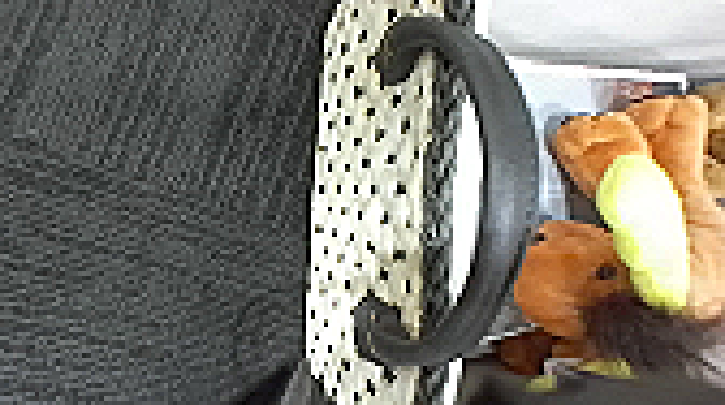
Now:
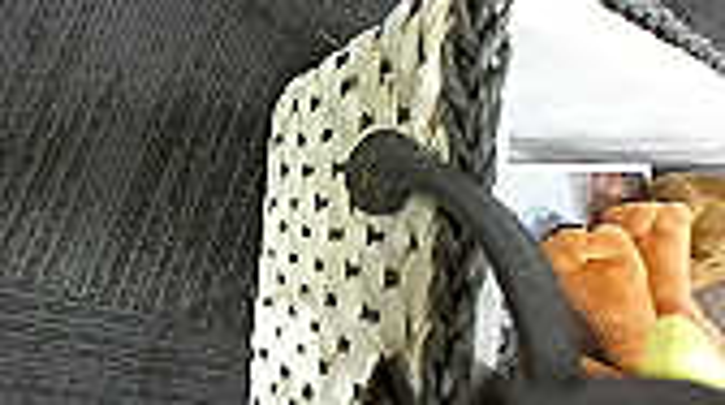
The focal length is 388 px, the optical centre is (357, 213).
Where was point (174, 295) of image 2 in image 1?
[253, 197]
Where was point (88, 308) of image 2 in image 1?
[187, 201]
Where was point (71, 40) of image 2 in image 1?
out of view
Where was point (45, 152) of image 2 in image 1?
[154, 69]
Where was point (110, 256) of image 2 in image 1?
[203, 159]
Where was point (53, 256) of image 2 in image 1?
[161, 155]
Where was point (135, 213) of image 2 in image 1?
[222, 125]
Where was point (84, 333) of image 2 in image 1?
[184, 222]
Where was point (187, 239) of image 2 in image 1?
[264, 151]
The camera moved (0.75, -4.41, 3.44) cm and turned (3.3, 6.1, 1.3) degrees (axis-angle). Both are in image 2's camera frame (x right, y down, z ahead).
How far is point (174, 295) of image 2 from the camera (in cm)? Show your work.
In image 1: (253, 197)
Lens distortion: small
Without the rotation = (253, 197) rotated by (-3.3, -6.1, -1.3) degrees = (207, 222)
Shift in y = 222 − 295 = -73 px
Pixels from centre = 222 − 213 = 9 px
Depth = (focal length × move down − pixels from centre × move ahead) ÷ shift = (388 × (-4.41) − 9 × 3.44) ÷ (-73) = (-1711.08 − 30.96) ÷ (-73) = -1742.04 ÷ (-73) = 23.9 cm
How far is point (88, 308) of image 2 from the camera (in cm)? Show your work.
In image 1: (187, 201)
Lens distortion: small
Without the rotation = (187, 201) rotated by (-3.3, -6.1, -1.3) degrees = (135, 228)
Shift in y = 228 − 308 = -80 px
Pixels from centre = 228 − 213 = 15 px
Depth = (focal length × move down − pixels from centre × move ahead) ÷ shift = (388 × (-4.41) − 15 × 3.44) ÷ (-80) = (-1711.08 − 51.6) ÷ (-80) = -1762.68 ÷ (-80) = 22.0 cm
